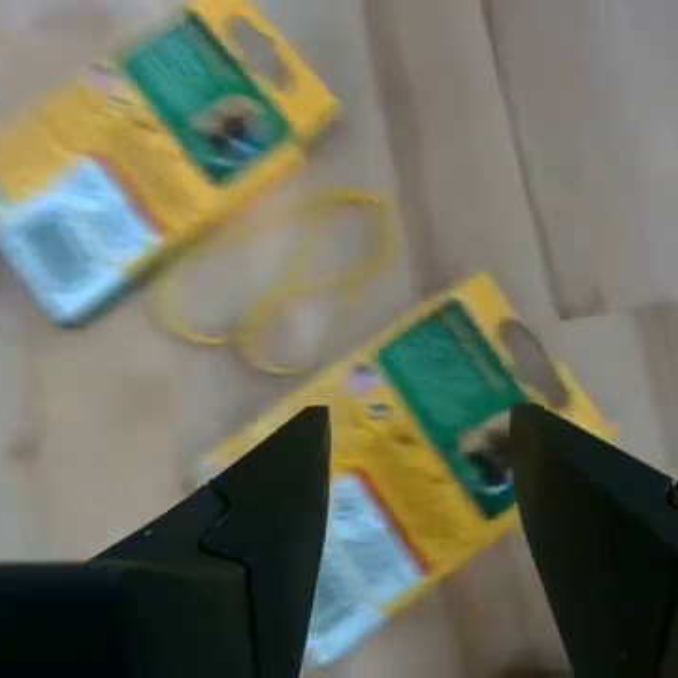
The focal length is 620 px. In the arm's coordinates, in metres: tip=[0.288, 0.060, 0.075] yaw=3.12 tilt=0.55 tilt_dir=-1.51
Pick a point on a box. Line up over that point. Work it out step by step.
Box: at (142, 153)
Spot straight below the gripper: (422, 446)
Error right in the picture ≈ -0.092 m
Error up in the picture ≈ 0.095 m
Picture right, in the arm's axes = (cos(yaw), sin(yaw)) = (cos(3.12), sin(3.12)) = (-1.000, 0.022)
Picture up, in the arm's axes = (-sin(yaw), cos(yaw)) = (-0.022, -1.000)
Move = error right × picture right + error up × picture up = -0.092 × (-1.000, 0.022) + 0.095 × (-0.022, -1.000) = (0.090, -0.097) m
Goal = tip + move = (0.288, 0.060) + (0.090, -0.097) = (0.378, -0.037) m
Distance to move = √(0.090² + (-0.097)²) = 0.132 m
Lined up already (within 0.02 m)? 0.132 ≥ 0.02, so no
